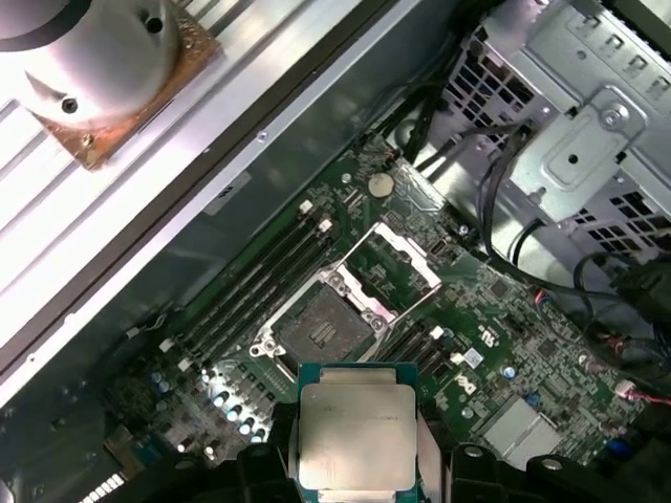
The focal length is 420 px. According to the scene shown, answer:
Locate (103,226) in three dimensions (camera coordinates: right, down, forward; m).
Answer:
(-0.195, -0.025, 0.350)

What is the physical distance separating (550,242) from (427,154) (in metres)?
0.125

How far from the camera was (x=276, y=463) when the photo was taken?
10.3 centimetres

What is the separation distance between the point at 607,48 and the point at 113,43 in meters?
0.327

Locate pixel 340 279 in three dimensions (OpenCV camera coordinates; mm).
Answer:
(5, 18, 318)

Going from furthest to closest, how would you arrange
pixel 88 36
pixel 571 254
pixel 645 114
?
pixel 571 254
pixel 88 36
pixel 645 114

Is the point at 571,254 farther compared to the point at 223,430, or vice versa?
the point at 571,254

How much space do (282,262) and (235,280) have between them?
0.039 meters

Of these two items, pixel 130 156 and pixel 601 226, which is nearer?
pixel 601 226

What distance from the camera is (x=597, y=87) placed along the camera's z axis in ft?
0.825

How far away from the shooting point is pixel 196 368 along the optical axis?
12.16 inches

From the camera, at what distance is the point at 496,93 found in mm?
288

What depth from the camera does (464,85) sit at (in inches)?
12.14

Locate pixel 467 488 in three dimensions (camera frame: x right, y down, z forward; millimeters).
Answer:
(31, 53, 94)

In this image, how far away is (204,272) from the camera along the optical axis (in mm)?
310

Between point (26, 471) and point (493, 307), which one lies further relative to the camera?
point (493, 307)

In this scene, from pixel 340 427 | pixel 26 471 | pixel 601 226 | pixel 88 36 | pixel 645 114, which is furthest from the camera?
pixel 601 226

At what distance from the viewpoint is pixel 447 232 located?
32.8cm

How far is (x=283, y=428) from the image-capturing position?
0.133m

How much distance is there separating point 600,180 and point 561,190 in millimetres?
25

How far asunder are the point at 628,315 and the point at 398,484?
0.267 metres

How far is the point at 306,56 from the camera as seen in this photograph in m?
0.182

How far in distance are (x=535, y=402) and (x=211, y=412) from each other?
0.248 m
